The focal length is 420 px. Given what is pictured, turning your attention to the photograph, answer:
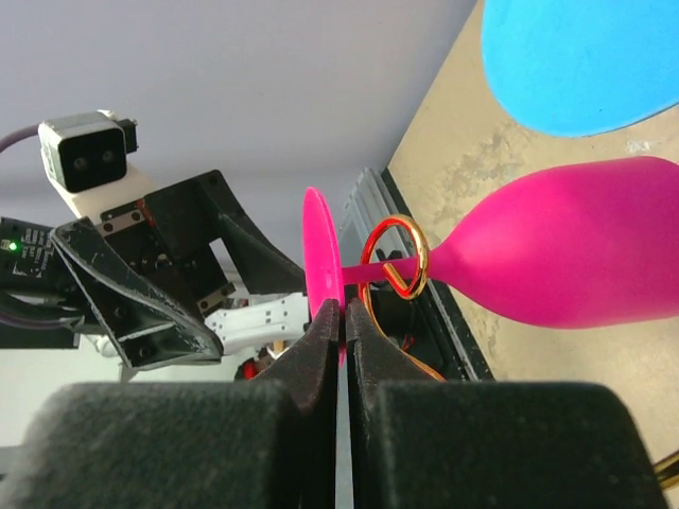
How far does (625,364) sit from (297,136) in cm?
53.5

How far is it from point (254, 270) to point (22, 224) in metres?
0.173

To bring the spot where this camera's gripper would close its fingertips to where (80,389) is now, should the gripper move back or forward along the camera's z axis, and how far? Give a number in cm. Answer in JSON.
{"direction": "back", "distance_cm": 11.5}

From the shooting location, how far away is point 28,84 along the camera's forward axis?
0.521 m

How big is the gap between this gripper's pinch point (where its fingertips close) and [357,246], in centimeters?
60.9

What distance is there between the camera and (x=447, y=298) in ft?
1.738

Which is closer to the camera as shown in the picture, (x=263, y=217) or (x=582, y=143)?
(x=582, y=143)

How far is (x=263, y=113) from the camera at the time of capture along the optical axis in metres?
0.627

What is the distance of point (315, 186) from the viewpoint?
75.3 cm

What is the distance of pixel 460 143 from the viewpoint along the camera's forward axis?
21.13 inches

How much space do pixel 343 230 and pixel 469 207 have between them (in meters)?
0.348

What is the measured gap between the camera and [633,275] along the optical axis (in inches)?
6.30

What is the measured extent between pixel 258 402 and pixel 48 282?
0.350 m

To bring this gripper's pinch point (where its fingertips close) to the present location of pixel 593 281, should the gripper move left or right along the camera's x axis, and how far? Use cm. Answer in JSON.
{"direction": "right", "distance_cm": 9.8}

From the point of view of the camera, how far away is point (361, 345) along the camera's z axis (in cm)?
9.8

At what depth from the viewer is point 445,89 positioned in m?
0.580

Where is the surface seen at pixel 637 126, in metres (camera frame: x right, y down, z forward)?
(0.238, -0.109, 0.337)

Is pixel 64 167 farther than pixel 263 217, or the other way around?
pixel 263 217

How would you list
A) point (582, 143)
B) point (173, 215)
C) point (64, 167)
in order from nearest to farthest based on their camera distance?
point (64, 167), point (173, 215), point (582, 143)

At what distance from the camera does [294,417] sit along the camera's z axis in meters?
0.043

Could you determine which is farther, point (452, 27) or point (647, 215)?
point (452, 27)

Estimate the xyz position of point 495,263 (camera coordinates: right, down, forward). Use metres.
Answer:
(0.062, 0.001, 0.171)

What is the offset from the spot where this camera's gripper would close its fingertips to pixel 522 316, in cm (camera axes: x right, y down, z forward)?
(7.8, 0.9, 3.1)

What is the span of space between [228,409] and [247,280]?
0.297 metres

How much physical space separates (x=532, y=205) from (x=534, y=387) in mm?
155

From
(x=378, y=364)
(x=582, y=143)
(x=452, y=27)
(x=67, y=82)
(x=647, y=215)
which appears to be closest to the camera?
(x=378, y=364)

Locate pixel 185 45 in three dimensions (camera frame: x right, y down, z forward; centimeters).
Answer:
(-20.9, -27.8, 53.3)
